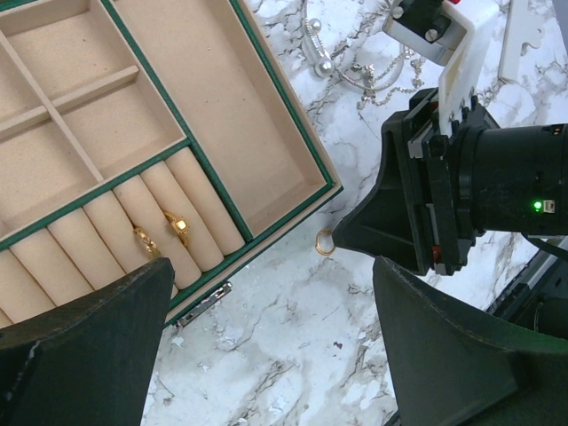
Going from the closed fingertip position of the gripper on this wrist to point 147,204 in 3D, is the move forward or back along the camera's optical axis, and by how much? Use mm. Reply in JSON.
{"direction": "forward", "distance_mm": 44}

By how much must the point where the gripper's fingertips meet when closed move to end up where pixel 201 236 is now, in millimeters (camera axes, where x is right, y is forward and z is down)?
(-39, 58, -8)

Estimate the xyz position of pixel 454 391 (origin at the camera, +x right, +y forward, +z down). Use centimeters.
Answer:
(3.5, 7.7, 3.7)

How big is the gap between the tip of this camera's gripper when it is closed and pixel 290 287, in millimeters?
151

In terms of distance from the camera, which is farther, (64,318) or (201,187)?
(201,187)

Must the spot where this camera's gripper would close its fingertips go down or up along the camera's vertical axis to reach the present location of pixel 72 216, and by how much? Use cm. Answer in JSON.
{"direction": "up", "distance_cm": 1.9}

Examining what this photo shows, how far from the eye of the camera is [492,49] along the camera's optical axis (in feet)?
1.436

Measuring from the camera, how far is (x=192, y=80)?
224 millimetres

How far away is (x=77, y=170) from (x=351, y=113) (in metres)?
0.224

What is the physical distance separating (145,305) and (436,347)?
8.4cm

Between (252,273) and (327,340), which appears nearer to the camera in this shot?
(252,273)

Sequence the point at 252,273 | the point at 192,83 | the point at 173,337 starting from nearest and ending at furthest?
1. the point at 192,83
2. the point at 173,337
3. the point at 252,273

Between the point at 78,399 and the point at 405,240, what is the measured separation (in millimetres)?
207

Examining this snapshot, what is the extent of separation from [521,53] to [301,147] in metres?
0.392

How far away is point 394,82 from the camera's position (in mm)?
359

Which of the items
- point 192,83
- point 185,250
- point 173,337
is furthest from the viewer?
point 173,337

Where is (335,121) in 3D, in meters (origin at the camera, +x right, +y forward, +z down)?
(0.043, 0.323, -0.077)

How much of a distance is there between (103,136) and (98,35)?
0.169ft

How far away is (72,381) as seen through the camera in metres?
0.079

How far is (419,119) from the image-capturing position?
20.0 cm

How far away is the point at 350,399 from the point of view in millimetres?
318

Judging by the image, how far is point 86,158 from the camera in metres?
0.181

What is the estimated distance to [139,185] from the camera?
192 mm

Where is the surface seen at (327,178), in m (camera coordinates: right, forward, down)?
(0.027, 0.244, -0.022)

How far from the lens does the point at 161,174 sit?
197 millimetres

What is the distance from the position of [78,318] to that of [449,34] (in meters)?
0.188

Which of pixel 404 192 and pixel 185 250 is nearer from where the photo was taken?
pixel 185 250
